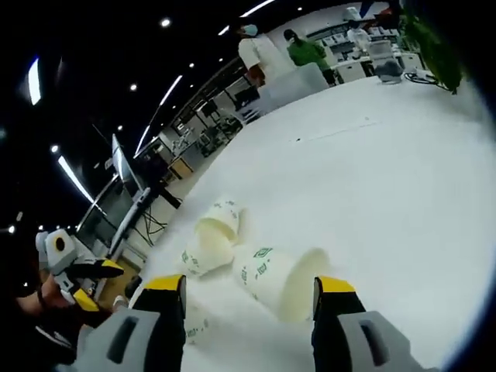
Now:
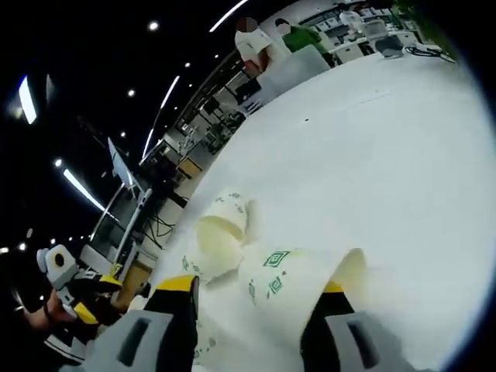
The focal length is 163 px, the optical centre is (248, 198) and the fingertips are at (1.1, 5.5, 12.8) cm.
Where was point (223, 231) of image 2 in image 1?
[218, 232]
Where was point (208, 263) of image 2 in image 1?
[204, 258]
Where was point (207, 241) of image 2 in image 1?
[205, 239]
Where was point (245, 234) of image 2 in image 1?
[237, 236]
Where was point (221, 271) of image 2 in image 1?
[214, 265]
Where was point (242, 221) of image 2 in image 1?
[235, 225]
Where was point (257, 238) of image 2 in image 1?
[247, 240]
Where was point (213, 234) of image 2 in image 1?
[210, 234]
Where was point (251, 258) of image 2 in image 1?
[242, 253]
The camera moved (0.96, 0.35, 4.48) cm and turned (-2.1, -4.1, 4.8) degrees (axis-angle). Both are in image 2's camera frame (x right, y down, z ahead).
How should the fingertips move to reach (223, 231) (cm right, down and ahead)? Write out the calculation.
Same point in image 1: (218, 232)
Lens distortion: small
Corrected for the turn = (218, 232) rotated by (2.1, 4.1, -4.8) degrees = (233, 227)
Shift in x = 233 - 223 = 10 px
Pixels from centre = 233 - 248 = -15 px
Depth = (focal length · move right - pixels from centre · move ahead) / shift = (163 · 0.96 - (-15) · 4.48) / 10 = (156.48 - (-67.2)) / 10 = 223.68 / 10 = 22.4 cm
Right of the camera = (x - centre x) · depth / focal length = (223 - 248) · 22.4 / 163 = -3.4 cm
Down from the camera = (y - centre y) · depth / focal length = (231 - 198) · 22.4 / 163 = 4.5 cm
From the fingertips = (right, down, depth) - fingertips = (-3.4, 4.5, 22.4) - (1.1, 5.5, 12.8) = (-4.5, -1.0, 9.6) cm
Between the fingers? no
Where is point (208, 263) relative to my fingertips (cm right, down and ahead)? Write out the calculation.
Same point in image 1: (204, 258)
Lens distortion: too large to triangulate
Depth ≈ 17.8 cm
Right of the camera ≈ -4.8 cm
Down from the camera ≈ 7.7 cm
From the fingertips = (right, down, depth) - fingertips = (-4.8, 7.7, 17.8) - (1.1, 5.5, 12.8) = (-5.9, 2.2, 5.0) cm
Between the fingers? no
